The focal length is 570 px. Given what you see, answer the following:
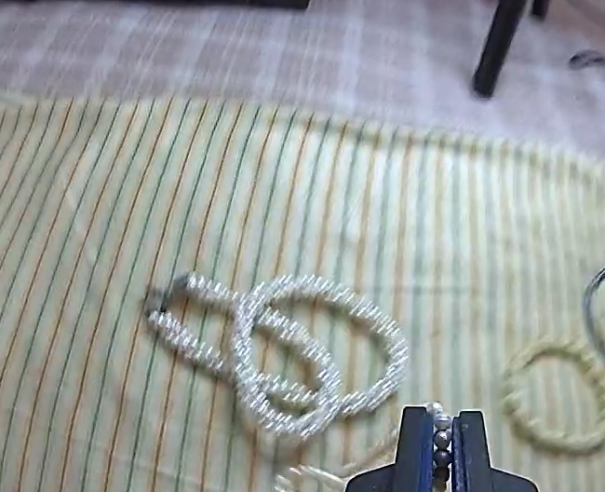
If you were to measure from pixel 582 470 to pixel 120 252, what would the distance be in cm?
23.1

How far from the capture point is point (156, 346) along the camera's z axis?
232 mm

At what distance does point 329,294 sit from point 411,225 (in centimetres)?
6.1

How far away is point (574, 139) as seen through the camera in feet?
1.125

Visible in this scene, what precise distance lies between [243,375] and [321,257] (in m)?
0.072

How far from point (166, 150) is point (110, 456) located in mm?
151

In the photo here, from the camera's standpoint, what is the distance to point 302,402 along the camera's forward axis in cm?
22.4

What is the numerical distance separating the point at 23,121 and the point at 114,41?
82mm

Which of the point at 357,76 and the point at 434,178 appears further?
the point at 357,76

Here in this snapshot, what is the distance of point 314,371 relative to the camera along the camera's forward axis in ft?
0.776

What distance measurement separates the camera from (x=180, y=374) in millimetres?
227

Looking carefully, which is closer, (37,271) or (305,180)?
(37,271)

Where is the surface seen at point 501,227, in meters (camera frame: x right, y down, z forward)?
(0.104, -0.010, 0.289)

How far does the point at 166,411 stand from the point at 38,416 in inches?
2.15

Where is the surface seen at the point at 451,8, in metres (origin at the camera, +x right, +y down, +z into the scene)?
(0.107, -0.184, 0.405)

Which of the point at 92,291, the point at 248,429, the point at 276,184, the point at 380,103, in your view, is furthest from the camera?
the point at 380,103

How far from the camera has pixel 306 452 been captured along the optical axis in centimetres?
21.7

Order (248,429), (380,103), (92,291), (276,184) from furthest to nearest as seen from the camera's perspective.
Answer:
(380,103) > (276,184) > (92,291) > (248,429)

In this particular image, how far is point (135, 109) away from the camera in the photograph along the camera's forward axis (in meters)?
0.296

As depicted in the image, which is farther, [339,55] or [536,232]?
[339,55]

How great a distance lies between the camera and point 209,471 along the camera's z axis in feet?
0.684

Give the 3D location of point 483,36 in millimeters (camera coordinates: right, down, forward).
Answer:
(128, -157, 391)

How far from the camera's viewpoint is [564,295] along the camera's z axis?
0.898 feet
